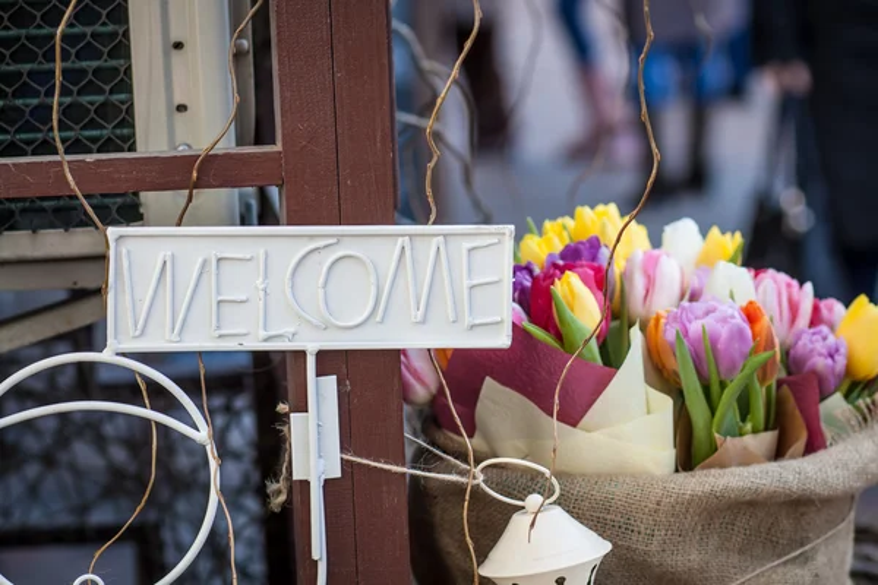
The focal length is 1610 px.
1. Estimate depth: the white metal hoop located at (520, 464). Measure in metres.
1.199 m
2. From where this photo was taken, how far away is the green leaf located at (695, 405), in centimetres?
127.1 cm
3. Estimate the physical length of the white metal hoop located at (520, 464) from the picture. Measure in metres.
0.061 m
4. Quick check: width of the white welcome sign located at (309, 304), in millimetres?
290 mm
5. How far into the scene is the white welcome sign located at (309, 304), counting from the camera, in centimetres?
115.9 cm
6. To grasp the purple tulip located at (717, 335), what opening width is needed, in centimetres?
6.9 cm
